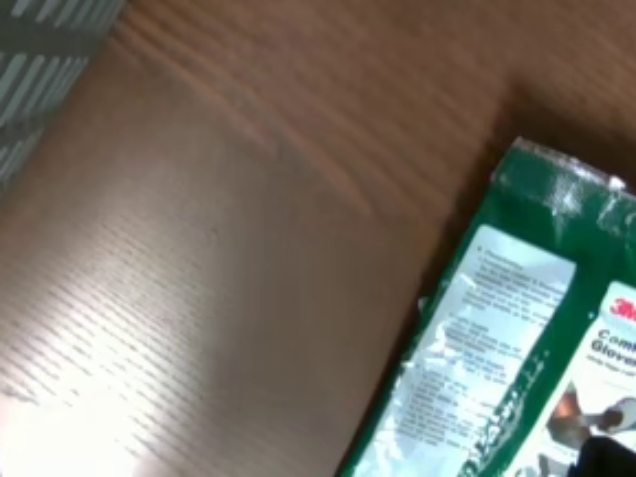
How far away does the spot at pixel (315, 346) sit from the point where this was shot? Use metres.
Depth: 0.385m.
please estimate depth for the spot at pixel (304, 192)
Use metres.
Roughly 0.371m from the viewpoint.
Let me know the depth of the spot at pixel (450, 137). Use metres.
I'd say 0.372m.
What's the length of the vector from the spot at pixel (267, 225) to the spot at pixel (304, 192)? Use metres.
It comes to 0.026m.
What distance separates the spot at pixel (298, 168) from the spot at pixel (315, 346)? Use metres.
Straight line: 0.096m.
